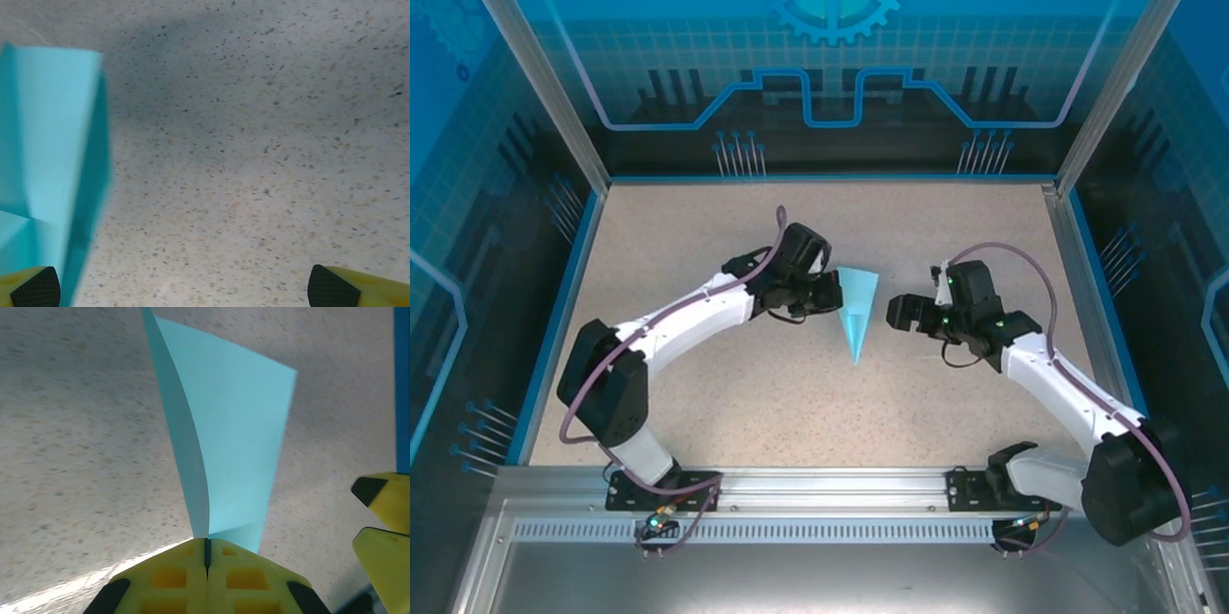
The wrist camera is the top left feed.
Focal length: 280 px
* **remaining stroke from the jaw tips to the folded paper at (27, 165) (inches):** 2.8
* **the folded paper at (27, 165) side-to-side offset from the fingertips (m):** left: 0.084
